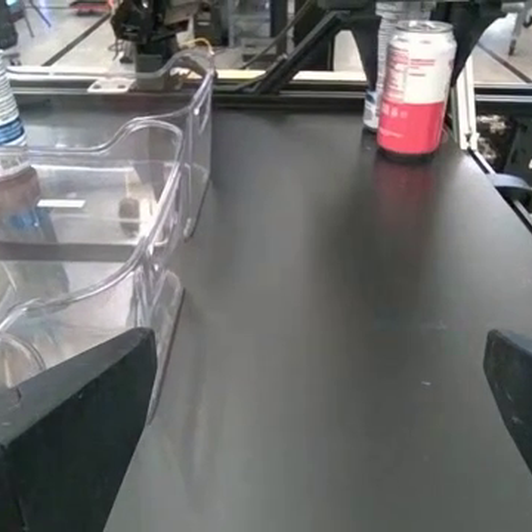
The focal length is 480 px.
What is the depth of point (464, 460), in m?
0.24
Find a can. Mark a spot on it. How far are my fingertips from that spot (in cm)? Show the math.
Where the fingertips would meet: at (328, 354), depth ≈ 11.0 cm
Can: at (421, 46), depth ≈ 44.5 cm
Forward = object depth - fingertip depth = 44.5 - 11.0 = 33.5 cm
Right of the fingertips ≈ 11.9 cm
Down from the fingertips ≈ -22.8 cm
Distance = sqrt(forward^2 + right^2 + down^2) = sqrt(33.5^2 + 11.9^2 + (-22.8)^2) = 42.2 cm
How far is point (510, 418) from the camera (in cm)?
9.8
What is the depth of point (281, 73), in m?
0.60
